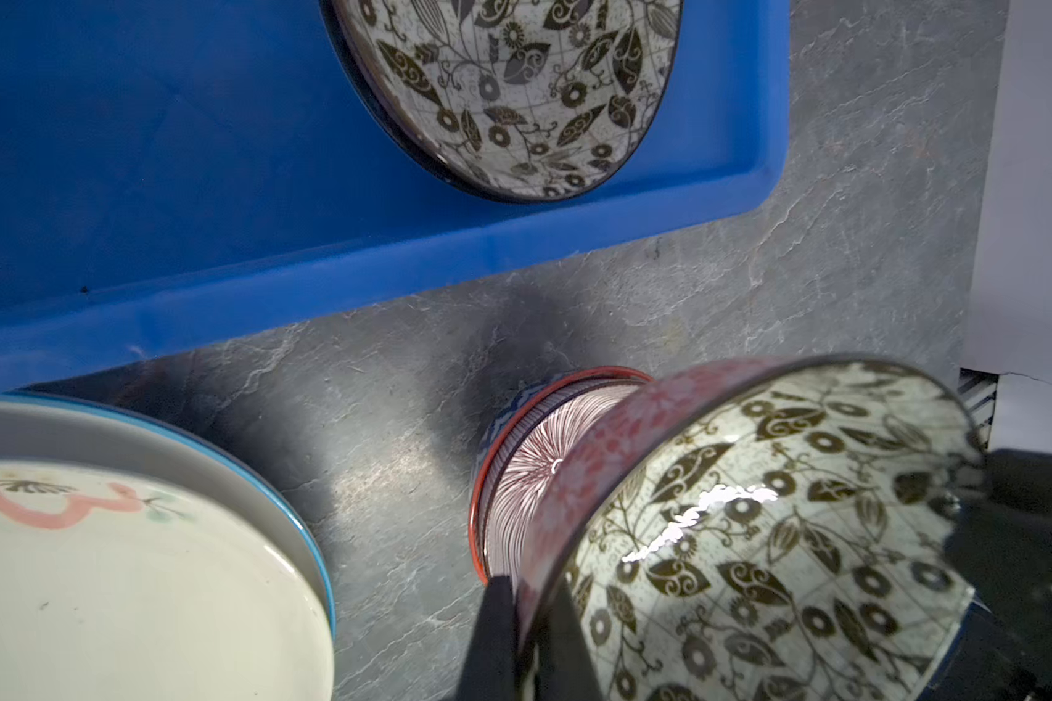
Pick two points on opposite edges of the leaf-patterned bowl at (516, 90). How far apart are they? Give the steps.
True size ≈ 10.0 cm
Opposite edges: (364, 101), (660, 101)
Apparent size = 660 − 364 = 296 px
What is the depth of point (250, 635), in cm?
16.9
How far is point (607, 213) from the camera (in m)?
0.118
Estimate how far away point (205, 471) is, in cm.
14.5
